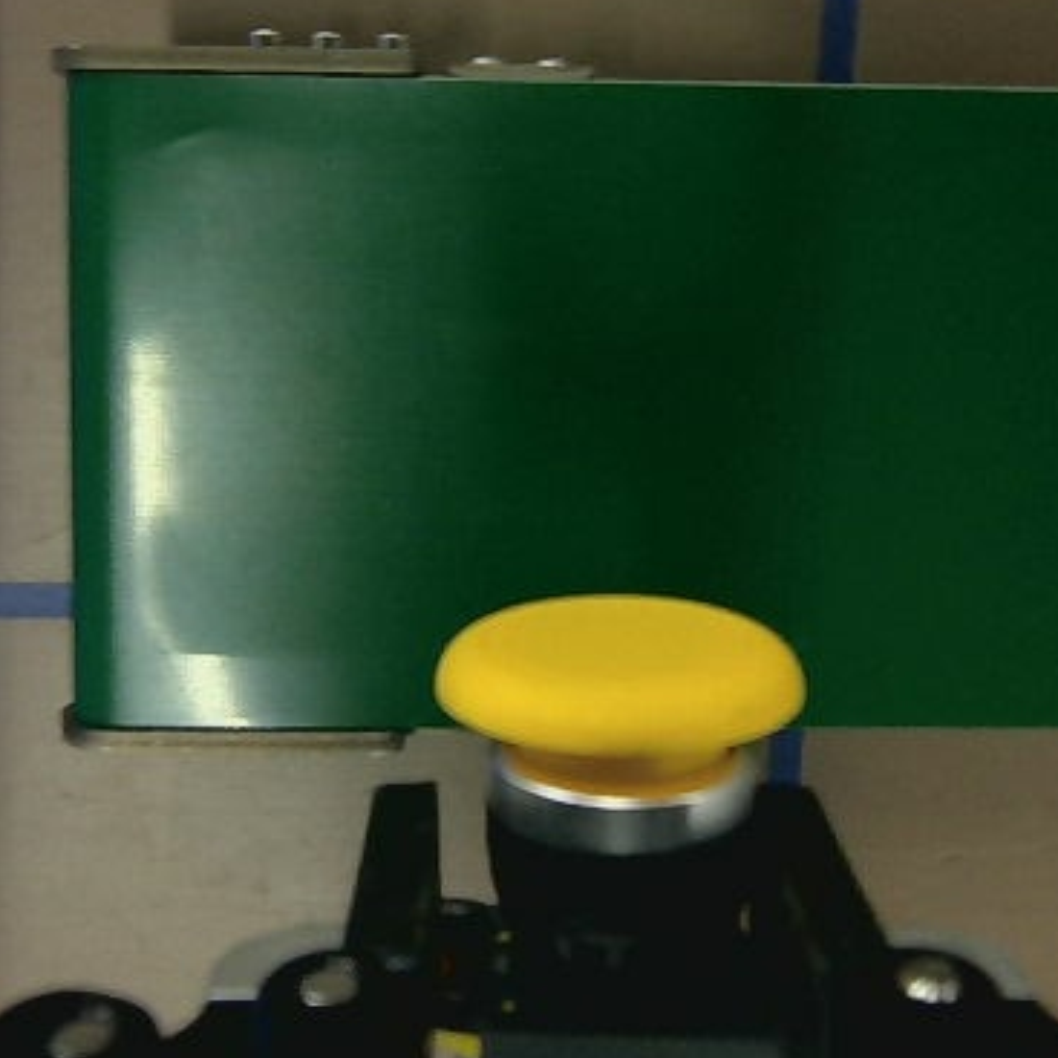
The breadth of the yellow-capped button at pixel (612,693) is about 1.7 in.
